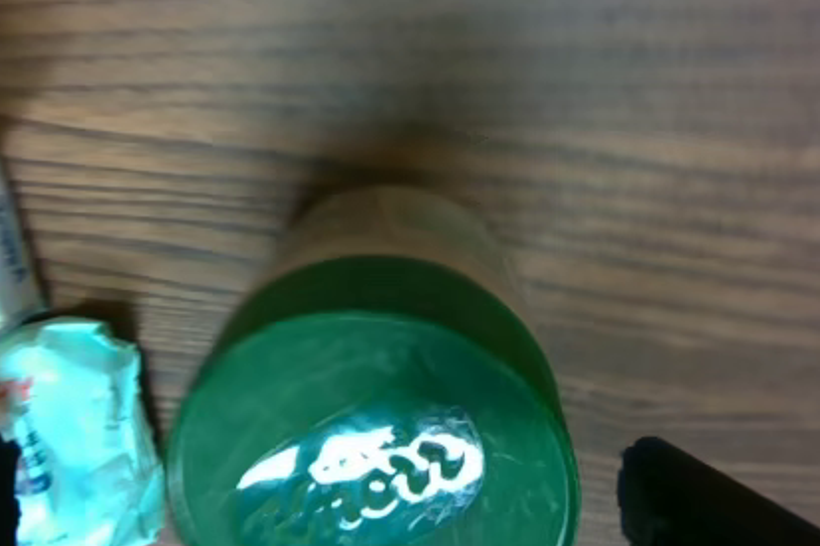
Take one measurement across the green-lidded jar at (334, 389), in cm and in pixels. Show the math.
True size ≈ 5.4 cm
Endpoints: (193, 389), (554, 389)
Size in the image = 554 - 193 = 361 px
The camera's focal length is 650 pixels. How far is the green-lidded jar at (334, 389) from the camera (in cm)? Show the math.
Depth = focal length · true size / size in the image = 650 · 5.4 / 361 = 9.7 cm
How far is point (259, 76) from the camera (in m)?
0.167
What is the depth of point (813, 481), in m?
0.178
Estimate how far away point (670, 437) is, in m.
0.180
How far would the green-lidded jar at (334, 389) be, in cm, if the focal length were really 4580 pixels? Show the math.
Depth = focal length · true size / size in the image = 4580 · 5.4 / 361 = 68.5 cm
